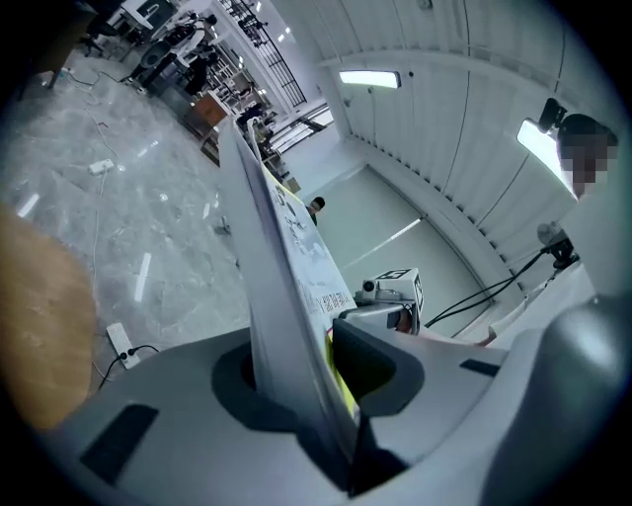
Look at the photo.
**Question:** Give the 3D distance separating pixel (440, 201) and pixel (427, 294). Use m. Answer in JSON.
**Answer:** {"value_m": 1.44}

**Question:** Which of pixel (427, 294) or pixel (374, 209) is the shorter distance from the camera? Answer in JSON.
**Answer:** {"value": "pixel (427, 294)"}

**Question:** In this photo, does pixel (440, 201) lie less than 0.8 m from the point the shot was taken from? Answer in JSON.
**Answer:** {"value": false}

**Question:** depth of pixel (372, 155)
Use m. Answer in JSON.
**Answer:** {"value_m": 2.63}

